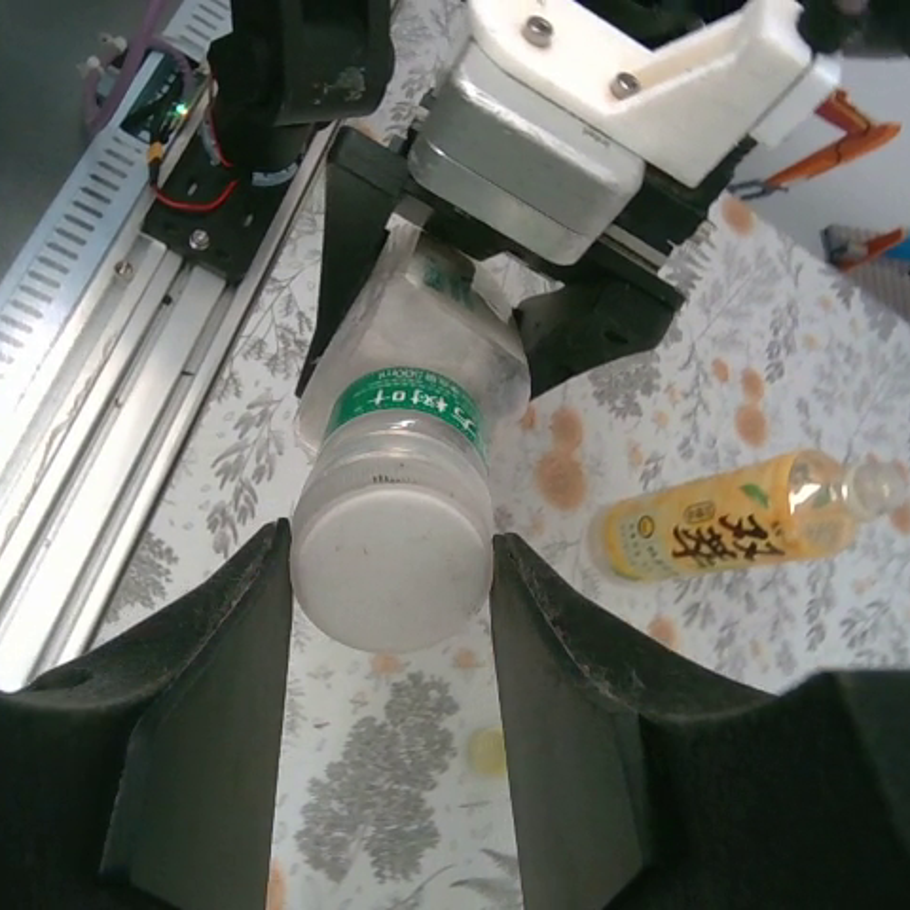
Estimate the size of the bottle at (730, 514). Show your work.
Actual size ≈ 21.0 cm
Edge pixels: (588, 534), (906, 491)
Size in the image = √((906 − 588)² + (534 − 491)²) = 321 px
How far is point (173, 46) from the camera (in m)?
0.506
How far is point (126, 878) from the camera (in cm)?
6.5
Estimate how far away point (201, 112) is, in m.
0.502
